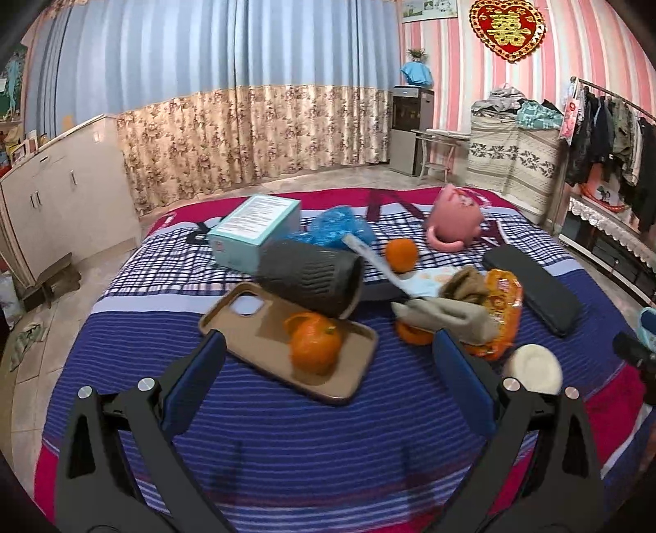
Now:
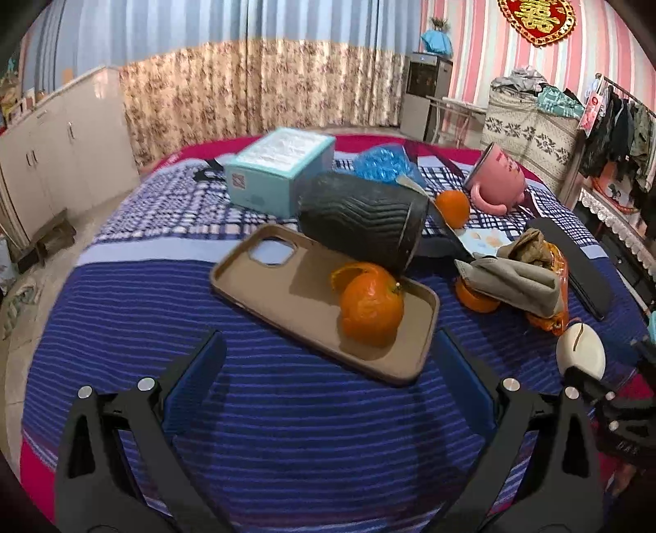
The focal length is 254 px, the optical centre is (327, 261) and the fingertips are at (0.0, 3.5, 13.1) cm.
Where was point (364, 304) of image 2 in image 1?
[304, 344]
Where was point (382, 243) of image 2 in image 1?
[315, 297]
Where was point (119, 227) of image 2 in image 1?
[126, 283]
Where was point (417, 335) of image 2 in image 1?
[355, 365]
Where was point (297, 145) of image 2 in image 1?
[265, 212]
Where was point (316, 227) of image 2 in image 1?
[272, 287]
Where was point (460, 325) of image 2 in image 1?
[398, 356]
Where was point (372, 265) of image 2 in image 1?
[313, 313]
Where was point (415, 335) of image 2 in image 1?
[354, 365]
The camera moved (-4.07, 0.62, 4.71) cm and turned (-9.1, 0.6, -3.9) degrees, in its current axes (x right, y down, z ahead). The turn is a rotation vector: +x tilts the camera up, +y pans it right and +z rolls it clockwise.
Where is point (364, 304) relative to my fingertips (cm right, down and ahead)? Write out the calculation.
Same point in image 1: (304, 344)
Lens distortion: small
With the camera's turn undone = (304, 344) rotated by (9.1, -0.6, 3.9) degrees = (298, 300)
Parallax in x = 298 − 364 = -66 px
Pixels from centre = 298 − 327 = -29 px
Depth = (focal length × move right − pixels from centre × move ahead) ÷ parallax = (254 × (-4.07) − (-29) × 4.71) ÷ (-66) = (-1033.78 − (-136.59)) ÷ (-66) = -897.19 ÷ (-66) = 13.6 cm
Right of the camera = (x − centre x) × depth ÷ focal length = (364 − 327) × 13.6 ÷ 254 = 2.0 cm
Down from the camera = (y − centre y) × depth ÷ focal length = (304 − 261) × 13.6 ÷ 254 = 2.3 cm
Offset = (right, down, depth) − fingertips = (2.0, 2.3, 13.6) − (0.0, 3.5, 13.1) = (2.0, -1.2, 0.5) cm
Between the fingers? maybe
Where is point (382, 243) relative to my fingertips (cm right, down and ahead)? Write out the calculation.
Same point in image 1: (315, 297)
Lens distortion: small
With the camera's turn undone = (315, 297) rotated by (9.1, -0.6, 3.9) degrees = (311, 255)
Parallax in x = 311 − 382 = -71 px
Pixels from centre = 311 − 327 = -16 px
Depth = (focal length × move right − pixels from centre × move ahead) ÷ parallax = (254 × (-4.07) − (-16) × 4.71) ÷ (-71) = (-1033.78 − (-75.36)) ÷ (-71) = -958.42 ÷ (-71) = 13.5 cm
Right of the camera = (x − centre x) × depth ÷ focal length = (382 − 327) × 13.5 ÷ 254 = 2.9 cm
Down from the camera = (y − centre y) × depth ÷ focal length = (243 − 261) × 13.5 ÷ 254 = -1.0 cm
Offset = (right, down, depth) − fingertips = (2.9, -1.0, 13.5) − (0.0, 3.5, 13.1) = (2.9, -4.5, 0.4) cm
Between the fingers? no
